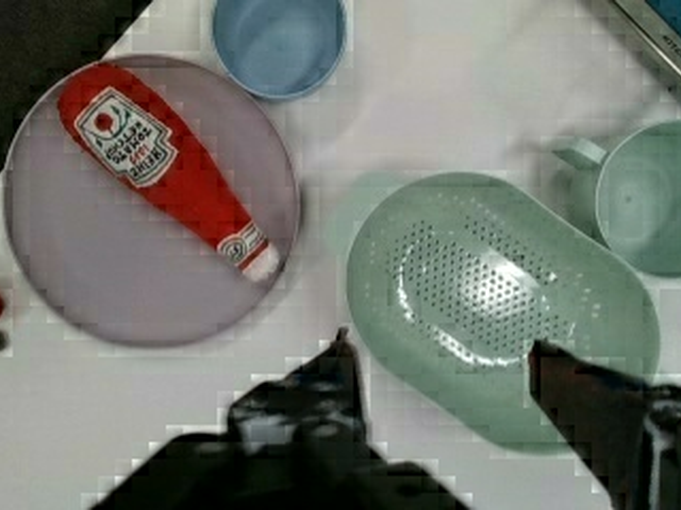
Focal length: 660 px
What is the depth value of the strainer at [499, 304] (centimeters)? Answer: 56.6 cm.
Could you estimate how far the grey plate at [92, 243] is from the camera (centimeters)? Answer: 56.4 cm.
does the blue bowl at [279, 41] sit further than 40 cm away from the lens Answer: Yes.
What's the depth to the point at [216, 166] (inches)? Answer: 21.1 in.
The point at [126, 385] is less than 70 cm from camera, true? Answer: Yes.
